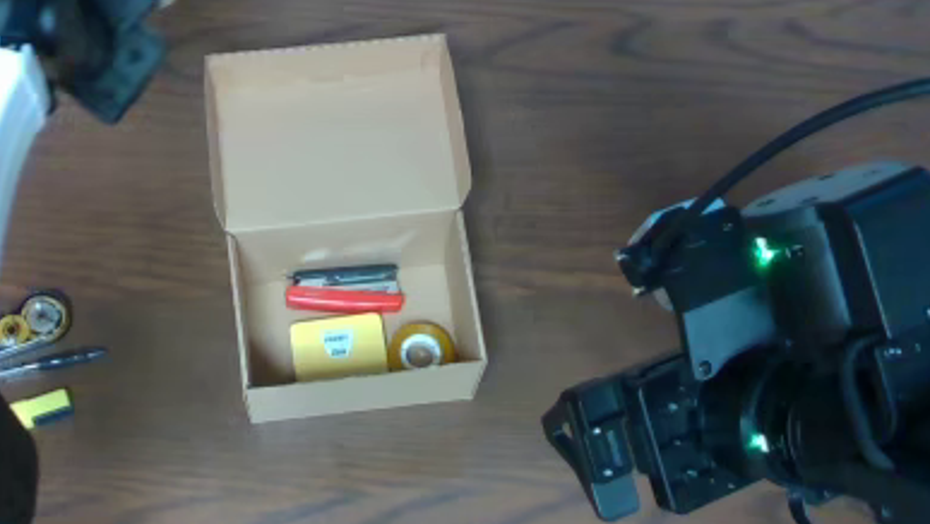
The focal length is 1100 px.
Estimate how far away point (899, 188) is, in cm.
36.8
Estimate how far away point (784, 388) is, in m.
0.444
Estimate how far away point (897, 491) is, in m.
0.353
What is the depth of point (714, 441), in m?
0.482
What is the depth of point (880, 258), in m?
0.367
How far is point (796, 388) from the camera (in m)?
0.438
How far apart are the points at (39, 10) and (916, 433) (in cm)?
45.5
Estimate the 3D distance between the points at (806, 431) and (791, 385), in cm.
2.2
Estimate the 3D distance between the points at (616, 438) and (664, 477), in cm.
2.8
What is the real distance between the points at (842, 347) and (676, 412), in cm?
10.1
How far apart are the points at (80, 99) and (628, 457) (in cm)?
45.6
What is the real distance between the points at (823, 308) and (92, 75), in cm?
50.2
